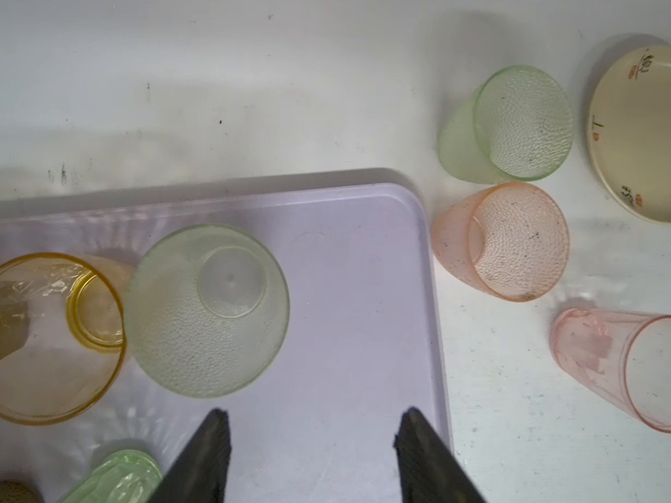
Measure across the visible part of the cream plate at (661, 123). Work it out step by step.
Actual span: about 15.0 cm
Edge pixels: (663, 45), (663, 222)
Span in the image = 222 - 45 = 177 px
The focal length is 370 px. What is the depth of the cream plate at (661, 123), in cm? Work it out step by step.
Depth = focal length * actual span / span in the image = 370 * 15.0 / 177 = 31.4 cm
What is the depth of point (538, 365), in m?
0.322
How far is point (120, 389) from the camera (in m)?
0.280
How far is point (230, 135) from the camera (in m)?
0.301
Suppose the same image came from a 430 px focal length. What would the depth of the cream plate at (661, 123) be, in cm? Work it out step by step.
Depth = focal length * actual span / span in the image = 430 * 15.0 / 177 = 36.4 cm
